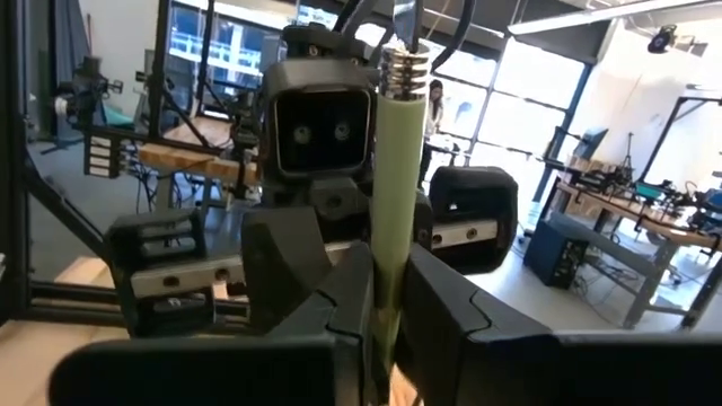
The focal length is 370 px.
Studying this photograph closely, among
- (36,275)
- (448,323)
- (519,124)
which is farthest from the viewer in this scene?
(519,124)

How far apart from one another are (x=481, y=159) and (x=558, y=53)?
5.094 feet

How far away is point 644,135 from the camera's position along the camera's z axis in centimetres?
391.4

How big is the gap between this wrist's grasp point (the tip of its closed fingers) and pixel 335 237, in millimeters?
67

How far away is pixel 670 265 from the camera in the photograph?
9.453ft

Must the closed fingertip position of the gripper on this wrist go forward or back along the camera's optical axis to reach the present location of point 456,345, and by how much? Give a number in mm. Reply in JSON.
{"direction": "back", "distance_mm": 44}

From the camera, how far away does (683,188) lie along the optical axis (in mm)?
3408

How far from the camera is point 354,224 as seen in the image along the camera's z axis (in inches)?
6.81

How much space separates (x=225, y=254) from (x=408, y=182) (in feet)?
0.360

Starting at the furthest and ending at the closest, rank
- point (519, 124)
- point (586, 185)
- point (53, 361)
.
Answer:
point (519, 124), point (586, 185), point (53, 361)

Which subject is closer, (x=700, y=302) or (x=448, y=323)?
(x=448, y=323)

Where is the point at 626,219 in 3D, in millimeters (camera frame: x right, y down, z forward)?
(2433, 166, 3293)

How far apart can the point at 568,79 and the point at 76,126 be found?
16.440ft

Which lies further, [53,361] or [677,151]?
[677,151]

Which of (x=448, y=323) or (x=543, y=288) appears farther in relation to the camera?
(x=543, y=288)

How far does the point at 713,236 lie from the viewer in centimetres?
272.7

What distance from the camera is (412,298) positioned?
0.305ft

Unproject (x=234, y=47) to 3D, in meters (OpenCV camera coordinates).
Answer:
(-1.390, -1.707, 4.062)

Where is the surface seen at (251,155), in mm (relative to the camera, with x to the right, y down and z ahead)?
(-460, -197, 1564)

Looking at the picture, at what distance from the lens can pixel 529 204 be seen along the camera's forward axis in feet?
14.640

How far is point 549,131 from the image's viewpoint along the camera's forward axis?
4665mm

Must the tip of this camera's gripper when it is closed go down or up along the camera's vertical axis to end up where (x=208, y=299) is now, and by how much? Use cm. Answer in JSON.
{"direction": "down", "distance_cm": 2.7}

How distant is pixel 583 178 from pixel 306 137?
423.3 cm

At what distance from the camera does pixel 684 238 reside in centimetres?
261.0

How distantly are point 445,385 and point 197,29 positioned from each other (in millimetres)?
4462

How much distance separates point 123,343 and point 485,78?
510.5 centimetres

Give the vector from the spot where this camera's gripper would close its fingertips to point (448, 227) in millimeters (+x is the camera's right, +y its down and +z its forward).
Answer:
(34, -6, 72)
